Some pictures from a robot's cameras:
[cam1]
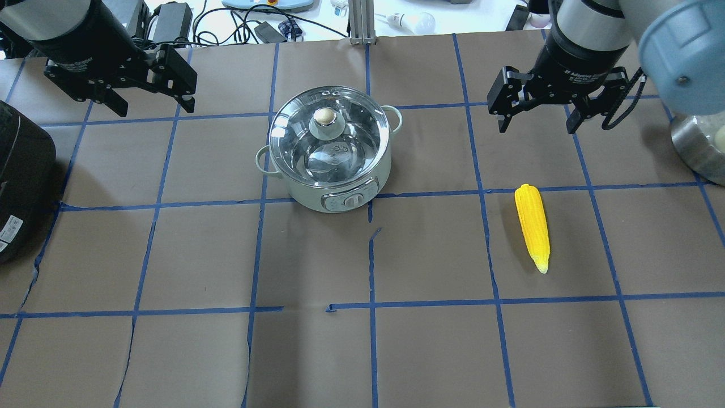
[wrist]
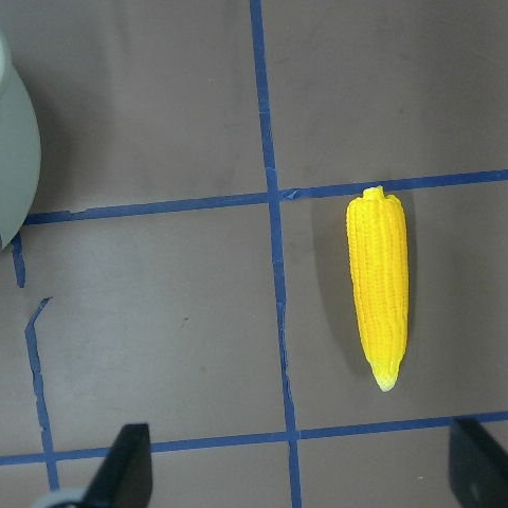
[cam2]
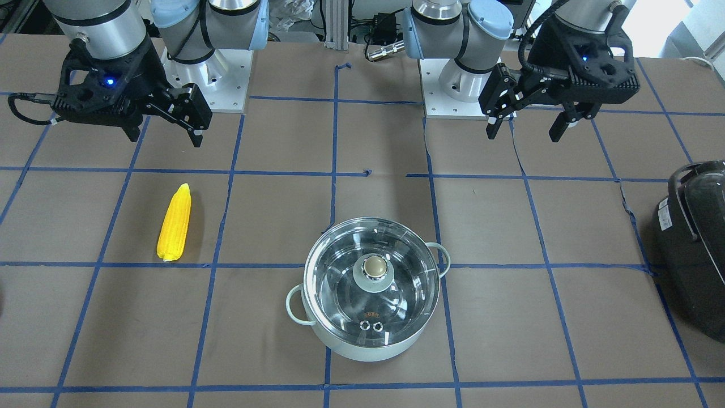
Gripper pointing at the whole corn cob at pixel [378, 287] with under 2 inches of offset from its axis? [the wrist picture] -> No.
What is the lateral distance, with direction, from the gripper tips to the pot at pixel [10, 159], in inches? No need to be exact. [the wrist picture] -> left 8
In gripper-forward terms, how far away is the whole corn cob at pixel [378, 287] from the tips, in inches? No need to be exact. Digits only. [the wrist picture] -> 11
